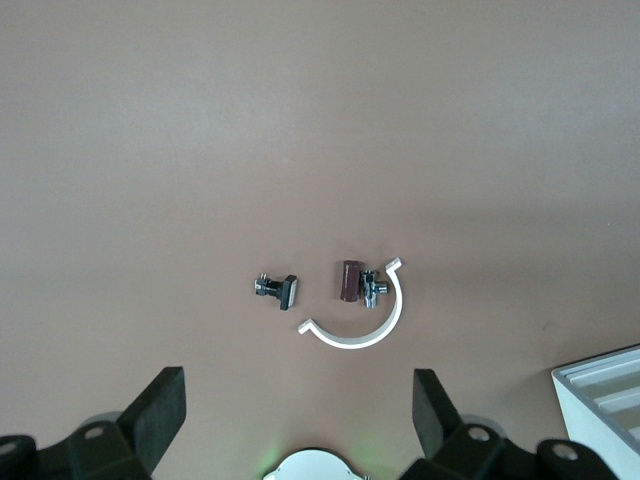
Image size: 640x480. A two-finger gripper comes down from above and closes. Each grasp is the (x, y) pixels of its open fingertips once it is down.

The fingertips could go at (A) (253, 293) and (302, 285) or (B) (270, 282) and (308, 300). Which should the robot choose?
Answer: A

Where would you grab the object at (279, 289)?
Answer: [[281, 316], [283, 265]]

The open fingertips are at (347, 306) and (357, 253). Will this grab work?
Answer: Yes

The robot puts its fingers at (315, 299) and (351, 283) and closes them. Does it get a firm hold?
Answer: No

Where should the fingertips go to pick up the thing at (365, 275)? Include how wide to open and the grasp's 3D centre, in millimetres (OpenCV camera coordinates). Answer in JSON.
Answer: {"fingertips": [[337, 278], [388, 296]], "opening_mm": 87, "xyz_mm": [63, 69, 621]}

